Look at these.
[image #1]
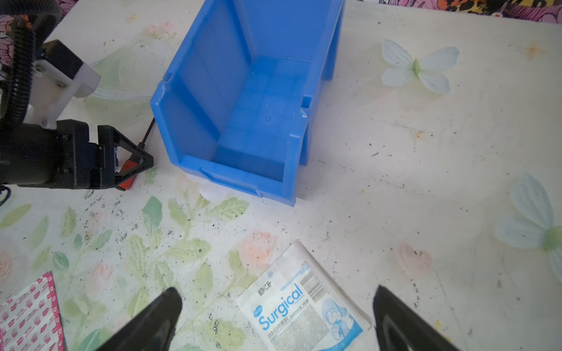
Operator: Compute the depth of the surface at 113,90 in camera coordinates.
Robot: 36.1 centimetres, roughly.
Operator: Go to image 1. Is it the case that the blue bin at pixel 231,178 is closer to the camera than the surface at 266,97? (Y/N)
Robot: Y
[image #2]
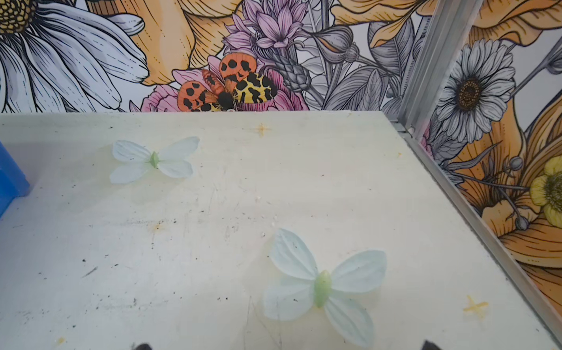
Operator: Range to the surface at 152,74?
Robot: Roughly 40.6 centimetres from the viewpoint.
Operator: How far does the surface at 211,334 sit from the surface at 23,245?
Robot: The distance is about 18.6 centimetres.
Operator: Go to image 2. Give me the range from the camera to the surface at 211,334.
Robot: 18.1 centimetres, roughly.
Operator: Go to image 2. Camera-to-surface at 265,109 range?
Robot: Roughly 46.0 centimetres from the viewpoint.
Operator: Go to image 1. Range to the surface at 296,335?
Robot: The camera is 20.9 centimetres from the surface at 296,335.
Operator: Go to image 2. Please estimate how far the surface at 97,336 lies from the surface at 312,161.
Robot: 26.2 centimetres or so.
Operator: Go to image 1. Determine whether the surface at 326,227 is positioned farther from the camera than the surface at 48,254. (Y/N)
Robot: N
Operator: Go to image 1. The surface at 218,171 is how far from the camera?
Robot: About 22.3 centimetres.
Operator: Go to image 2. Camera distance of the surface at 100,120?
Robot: The surface at 100,120 sits about 38.6 centimetres away.
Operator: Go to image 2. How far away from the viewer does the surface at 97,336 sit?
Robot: The surface at 97,336 sits about 17.6 centimetres away.
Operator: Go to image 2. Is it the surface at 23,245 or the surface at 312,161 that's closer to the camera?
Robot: The surface at 23,245 is the nearer one.
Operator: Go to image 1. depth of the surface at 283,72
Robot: The surface at 283,72 sits about 31.5 centimetres away.
